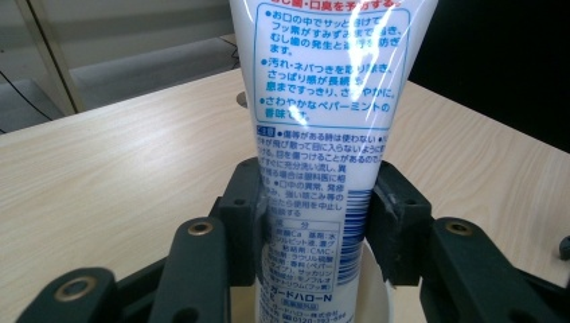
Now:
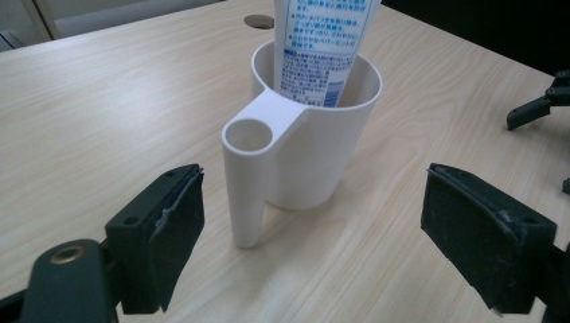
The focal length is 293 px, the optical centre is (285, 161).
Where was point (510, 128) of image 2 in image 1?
[562, 257]
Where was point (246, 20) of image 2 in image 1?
[238, 99]
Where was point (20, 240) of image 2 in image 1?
out of view
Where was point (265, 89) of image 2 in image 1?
out of view
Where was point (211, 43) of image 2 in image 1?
[194, 132]
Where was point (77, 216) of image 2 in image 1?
out of view
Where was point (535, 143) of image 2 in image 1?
out of view
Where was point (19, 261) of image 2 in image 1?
out of view
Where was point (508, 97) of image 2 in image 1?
[553, 202]
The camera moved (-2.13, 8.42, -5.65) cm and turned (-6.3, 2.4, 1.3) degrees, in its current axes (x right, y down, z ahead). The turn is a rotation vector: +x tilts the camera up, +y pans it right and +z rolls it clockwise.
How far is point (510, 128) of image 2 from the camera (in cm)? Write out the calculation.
In image 1: (562, 257)
Lens distortion: small
Corrected for the turn = (562, 257) rotated by (6.3, -2.4, -1.3) degrees = (534, 214)
Parallax in y = 214 − 128 = 86 px
Pixels from centre = 214 − 161 = 53 px
Depth = (focal length × move down − pixels from centre × move ahead) / parallax = (293 × 8.42 − 53 × (-5.65)) / 86 = (2467.06 − (-299.45)) / 86 = 2766.51 / 86 = 32.2 cm
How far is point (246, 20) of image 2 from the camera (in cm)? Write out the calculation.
In image 1: (238, 99)
Lens distortion: small
Corrected for the turn = (238, 99) rotated by (6.3, -2.4, -1.3) degrees = (222, 65)
Parallax in y = 65 − 20 = 45 px
Pixels from centre = 65 − 161 = -96 px
Depth = (focal length × move down − pixels from centre × move ahead) / parallax = (293 × 8.42 − (-96) × (-5.65)) / 45 = (2467.06 − 542.4) / 45 = 1924.66 / 45 = 42.8 cm
